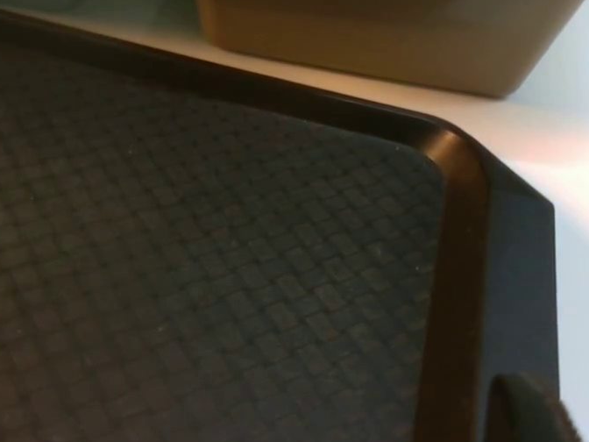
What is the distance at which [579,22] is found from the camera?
0.484m

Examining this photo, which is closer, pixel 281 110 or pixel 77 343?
pixel 77 343

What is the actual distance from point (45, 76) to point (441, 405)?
0.225 metres

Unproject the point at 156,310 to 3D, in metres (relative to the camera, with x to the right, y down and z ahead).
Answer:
(-0.047, 0.030, 0.270)

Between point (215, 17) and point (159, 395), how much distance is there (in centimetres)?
20.8

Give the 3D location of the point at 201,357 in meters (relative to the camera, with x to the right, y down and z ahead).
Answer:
(-0.030, 0.044, 0.258)

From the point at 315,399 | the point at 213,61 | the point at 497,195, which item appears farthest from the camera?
the point at 213,61

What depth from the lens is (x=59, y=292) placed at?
0.270m

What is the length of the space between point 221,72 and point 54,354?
6.54 inches

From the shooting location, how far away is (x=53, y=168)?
0.315m

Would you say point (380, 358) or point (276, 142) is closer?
point (380, 358)

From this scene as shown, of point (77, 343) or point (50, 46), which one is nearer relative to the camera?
point (77, 343)

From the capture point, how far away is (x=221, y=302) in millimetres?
276

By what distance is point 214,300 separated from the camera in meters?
0.276

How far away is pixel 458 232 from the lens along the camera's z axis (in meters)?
0.314

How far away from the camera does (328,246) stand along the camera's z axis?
0.994ft

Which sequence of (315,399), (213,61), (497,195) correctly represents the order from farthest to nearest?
1. (213,61)
2. (497,195)
3. (315,399)

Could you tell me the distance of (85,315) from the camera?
0.868 ft

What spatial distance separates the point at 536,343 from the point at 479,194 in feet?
0.266

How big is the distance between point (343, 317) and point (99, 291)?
84 mm

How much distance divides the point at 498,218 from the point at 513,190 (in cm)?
2.1

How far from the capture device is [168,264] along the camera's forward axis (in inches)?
11.23

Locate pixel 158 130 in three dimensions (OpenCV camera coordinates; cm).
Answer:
(-5.8, -3.9, 34.1)
